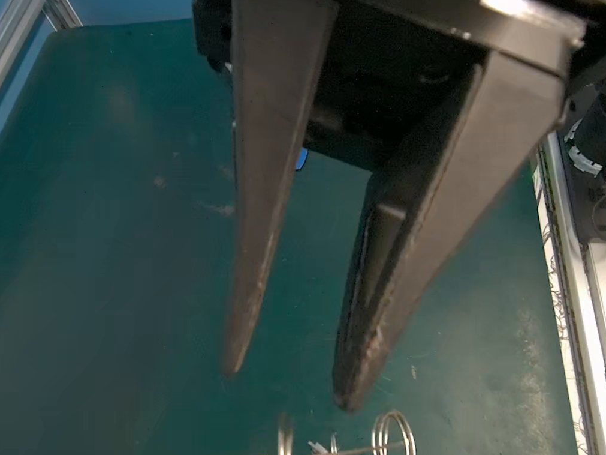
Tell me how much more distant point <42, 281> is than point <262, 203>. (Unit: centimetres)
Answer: 36.2 cm
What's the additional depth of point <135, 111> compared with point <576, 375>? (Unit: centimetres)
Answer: 19.4 cm
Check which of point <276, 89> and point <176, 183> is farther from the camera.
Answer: Point <176, 183>
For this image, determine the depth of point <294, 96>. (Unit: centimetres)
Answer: 8.3 cm
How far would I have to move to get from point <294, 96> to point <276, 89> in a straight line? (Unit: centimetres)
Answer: 0.4 cm
